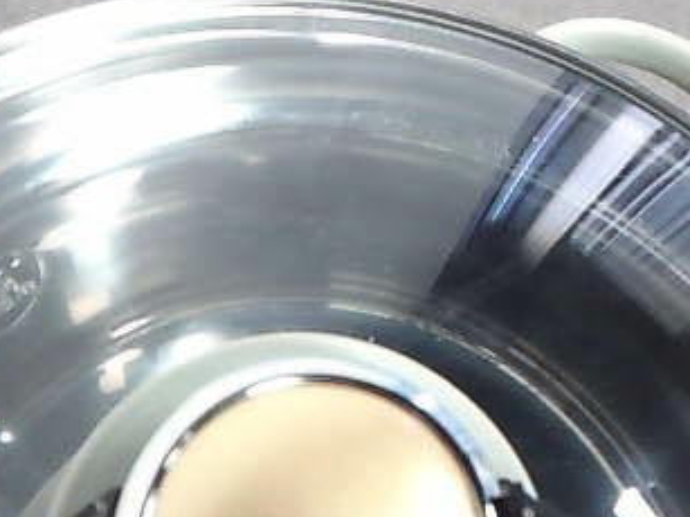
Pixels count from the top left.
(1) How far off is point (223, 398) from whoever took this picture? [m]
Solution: 0.115 meters.
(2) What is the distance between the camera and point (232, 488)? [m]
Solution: 0.110 meters.
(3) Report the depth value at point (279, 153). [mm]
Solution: 214 millimeters.
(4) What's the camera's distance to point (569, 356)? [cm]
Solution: 22.1 centimeters.
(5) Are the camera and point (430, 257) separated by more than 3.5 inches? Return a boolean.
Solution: True
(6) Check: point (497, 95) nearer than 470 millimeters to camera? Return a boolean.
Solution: True
